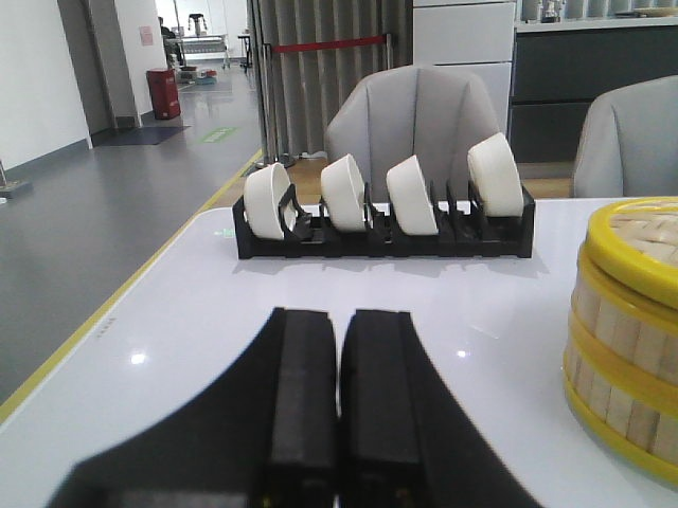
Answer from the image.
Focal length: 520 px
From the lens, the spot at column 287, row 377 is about 9.1 centimeters away.
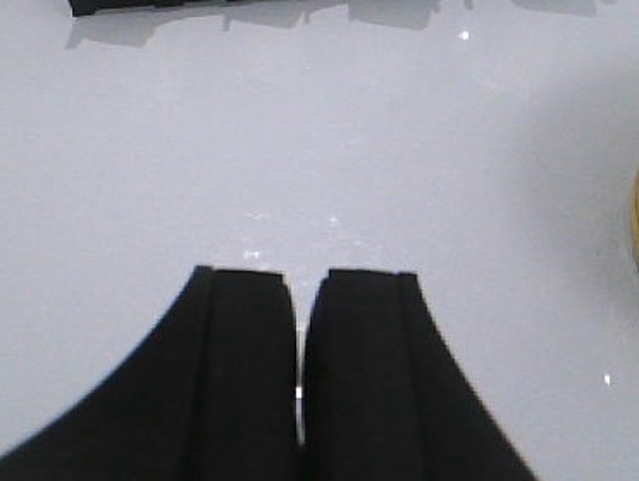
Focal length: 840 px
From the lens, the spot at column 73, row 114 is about 57.7 centimeters away.
